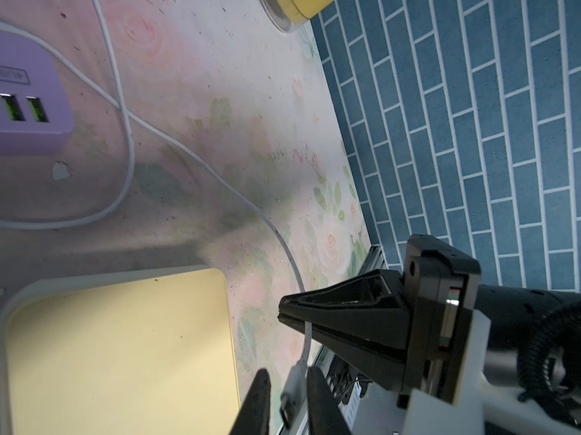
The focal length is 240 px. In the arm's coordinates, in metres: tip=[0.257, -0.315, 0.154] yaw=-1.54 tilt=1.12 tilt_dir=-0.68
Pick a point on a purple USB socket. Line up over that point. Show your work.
Purple USB socket: pixel (4, 104)
Going straight down, the gripper lands at: (154, 347)
Offset right in the picture ≈ -0.089 m
Offset up in the picture ≈ 0.115 m
Picture right, in the arm's axes = (cos(yaw), sin(yaw)) = (cos(-1.54), sin(-1.54)) = (0.031, -1.000)
Picture up, in the arm's axes = (-sin(yaw), cos(yaw)) = (1.000, 0.031)
Move = offset right * picture right + offset up * picture up = -0.089 * (0.031, -1.000) + 0.115 * (1.000, 0.031) = (0.112, 0.093) m
New position = tip + move = (0.257, -0.315) + (0.112, 0.093) = (0.369, -0.222) m
Length of the move = sqrt(0.112^2 + 0.093^2) = 0.146 m
Already lined up (within 0.02 m)? 0.146 >= 0.02, so no
